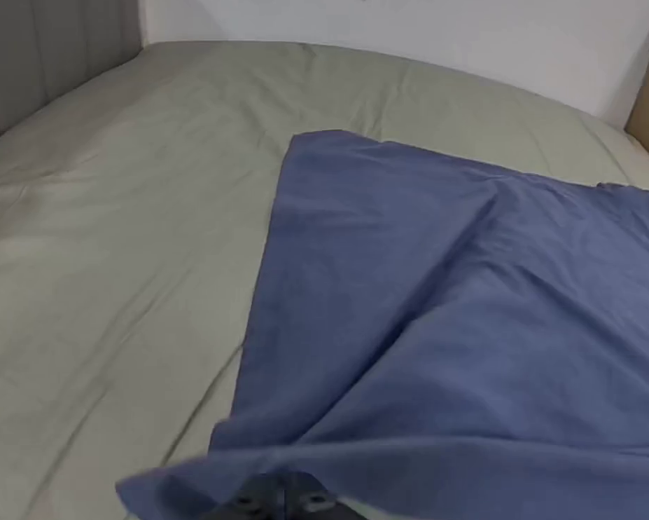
Need to know how much deeper the point at column 201, row 90 is than the point at column 363, row 338.
=> approximately 36.8 cm
Verify: the point at column 428, row 141 has smaller depth from the camera than the point at column 396, row 44. Return a boolean.
=> true
Say which is nearer to the lens: the point at column 486, row 392 or the point at column 132, row 418.
=> the point at column 132, row 418
Please report the distance between the lens and the point at column 159, row 463.
=> approximately 17.0 cm
How far off is the point at column 132, row 418 from the point at column 428, row 141?
=> approximately 49.8 cm
How far off is the point at column 363, row 338 from the point at column 486, row 392?
=> approximately 8.3 cm
How distant is the point at column 201, row 90 from the point at column 396, row 44?
=> approximately 65.0 cm
